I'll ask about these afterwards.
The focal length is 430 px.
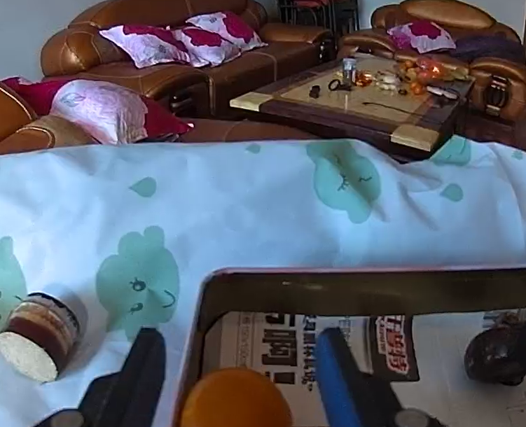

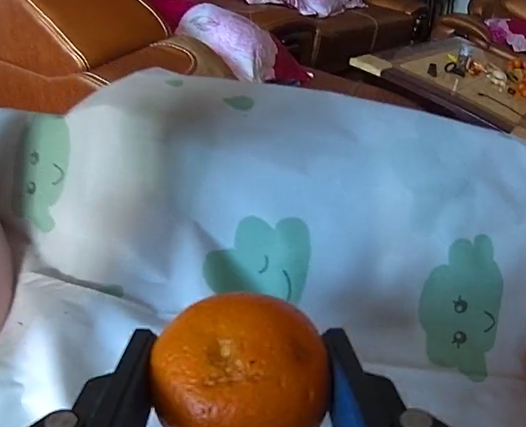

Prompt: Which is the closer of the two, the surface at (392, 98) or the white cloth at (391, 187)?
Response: The white cloth at (391, 187).

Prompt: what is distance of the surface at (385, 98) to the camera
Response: 137.4 cm.

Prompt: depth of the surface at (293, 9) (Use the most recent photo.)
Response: 209.0 cm.

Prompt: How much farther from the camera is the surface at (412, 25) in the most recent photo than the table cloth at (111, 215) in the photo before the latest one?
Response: 273.4 cm.

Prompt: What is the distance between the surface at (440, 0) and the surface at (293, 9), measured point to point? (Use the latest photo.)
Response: 221.2 cm.

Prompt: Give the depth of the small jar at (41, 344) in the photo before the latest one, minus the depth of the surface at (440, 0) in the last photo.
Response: -325.1 cm.

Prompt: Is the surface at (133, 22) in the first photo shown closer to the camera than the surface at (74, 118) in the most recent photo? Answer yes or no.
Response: No.

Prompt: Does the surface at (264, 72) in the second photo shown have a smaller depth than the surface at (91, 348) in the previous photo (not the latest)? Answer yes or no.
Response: No.

